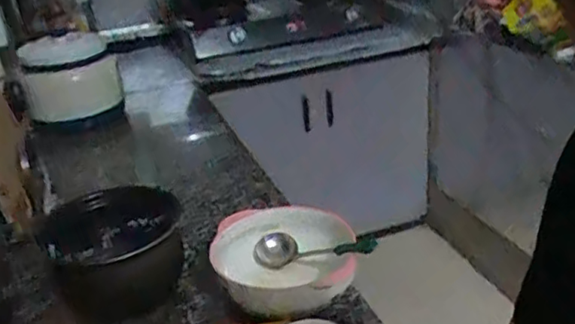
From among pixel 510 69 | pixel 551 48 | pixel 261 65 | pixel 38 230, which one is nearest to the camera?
pixel 38 230

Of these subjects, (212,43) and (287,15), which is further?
(287,15)

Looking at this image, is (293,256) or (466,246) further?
(466,246)

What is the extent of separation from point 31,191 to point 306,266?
1.731 ft

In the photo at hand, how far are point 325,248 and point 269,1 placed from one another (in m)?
1.55

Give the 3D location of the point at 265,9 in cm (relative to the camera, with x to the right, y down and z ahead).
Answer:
(-8.3, -56.9, 223.5)

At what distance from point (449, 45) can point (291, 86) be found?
56.8 centimetres

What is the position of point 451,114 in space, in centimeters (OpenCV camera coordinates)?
(52.5, -15.0, 191.4)

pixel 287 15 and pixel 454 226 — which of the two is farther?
pixel 287 15

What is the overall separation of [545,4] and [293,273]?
120.0cm

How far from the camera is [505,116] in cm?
182.4

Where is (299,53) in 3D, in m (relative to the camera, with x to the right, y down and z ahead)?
(0.044, -0.407, 2.259)

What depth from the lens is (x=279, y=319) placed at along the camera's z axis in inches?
30.27

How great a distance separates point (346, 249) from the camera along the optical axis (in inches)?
32.10

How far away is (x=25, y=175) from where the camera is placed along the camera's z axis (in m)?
1.03

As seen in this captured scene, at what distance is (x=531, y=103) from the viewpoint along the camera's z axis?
180.0 centimetres

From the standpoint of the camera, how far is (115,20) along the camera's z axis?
2.43 metres

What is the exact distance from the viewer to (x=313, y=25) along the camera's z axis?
7.749 ft

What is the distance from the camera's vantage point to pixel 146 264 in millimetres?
951

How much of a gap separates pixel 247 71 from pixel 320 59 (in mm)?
249

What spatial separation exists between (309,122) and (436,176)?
1.553ft

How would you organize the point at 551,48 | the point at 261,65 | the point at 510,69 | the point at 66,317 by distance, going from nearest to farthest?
the point at 66,317 → the point at 551,48 → the point at 510,69 → the point at 261,65

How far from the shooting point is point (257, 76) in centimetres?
204.8
